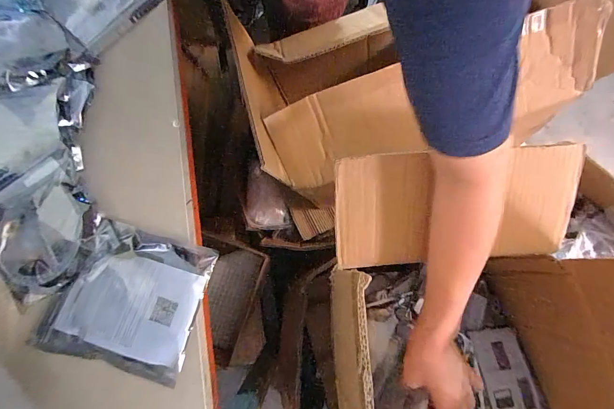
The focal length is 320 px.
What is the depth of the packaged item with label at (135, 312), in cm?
31.6
